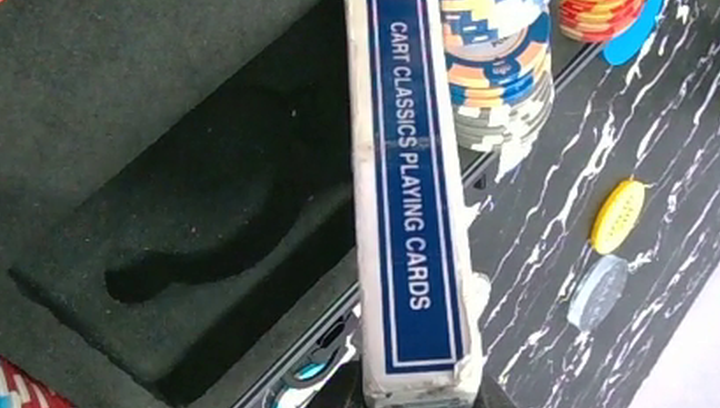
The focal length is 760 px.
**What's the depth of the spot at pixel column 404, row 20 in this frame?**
As far as I can tell, the spot at pixel column 404, row 20 is 15.1 cm from the camera.

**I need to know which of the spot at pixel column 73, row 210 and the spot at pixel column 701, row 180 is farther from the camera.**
Of the two, the spot at pixel column 73, row 210 and the spot at pixel column 701, row 180, the farther is the spot at pixel column 701, row 180.

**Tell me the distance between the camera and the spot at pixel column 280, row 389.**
The distance from the camera to the spot at pixel column 280, row 389 is 22.8 cm.

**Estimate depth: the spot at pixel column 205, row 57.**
Along the camera's viewing axis, the spot at pixel column 205, row 57 is 14.7 cm out.

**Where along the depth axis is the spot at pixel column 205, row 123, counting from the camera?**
The distance from the camera to the spot at pixel column 205, row 123 is 18.2 cm.

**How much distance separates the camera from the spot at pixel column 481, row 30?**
The distance between the lens and the spot at pixel column 481, row 30 is 18.1 cm.

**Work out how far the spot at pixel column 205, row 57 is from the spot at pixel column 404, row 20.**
Going straight from the spot at pixel column 205, row 57 to the spot at pixel column 404, row 20 covers 3.8 cm.

